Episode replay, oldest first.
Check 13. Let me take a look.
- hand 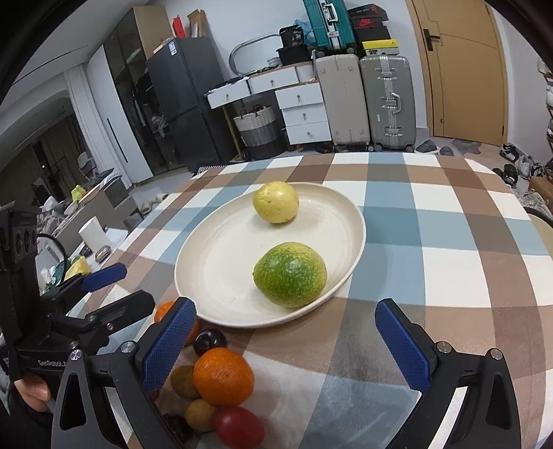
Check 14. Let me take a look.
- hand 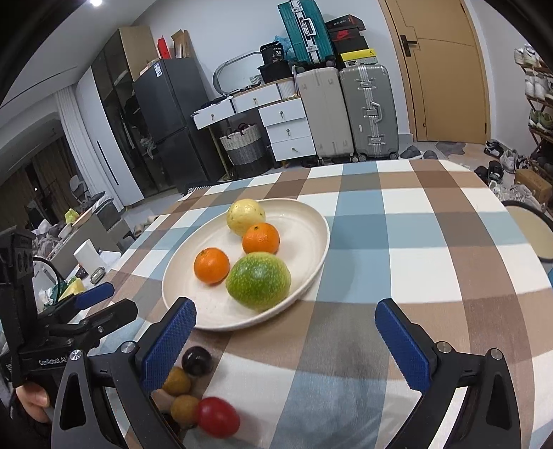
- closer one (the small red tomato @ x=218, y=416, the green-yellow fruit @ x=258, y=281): the small red tomato
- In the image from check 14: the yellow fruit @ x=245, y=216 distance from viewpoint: 271mm
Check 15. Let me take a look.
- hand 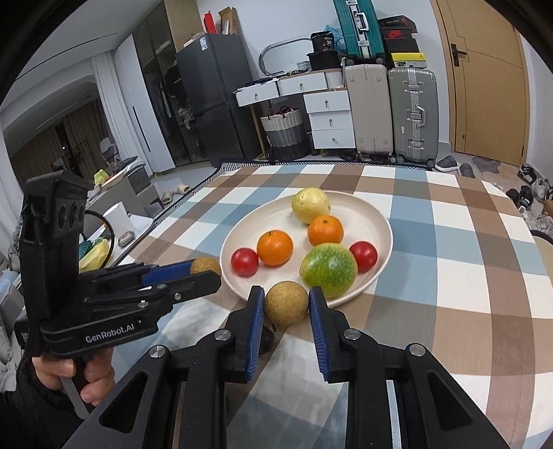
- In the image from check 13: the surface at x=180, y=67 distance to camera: 1523mm
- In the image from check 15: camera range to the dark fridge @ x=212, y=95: 1851mm
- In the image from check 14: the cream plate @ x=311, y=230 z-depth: 260mm
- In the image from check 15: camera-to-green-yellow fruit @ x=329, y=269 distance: 177mm
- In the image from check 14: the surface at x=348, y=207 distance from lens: 294mm
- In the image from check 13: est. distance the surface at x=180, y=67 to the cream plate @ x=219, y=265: 2191mm
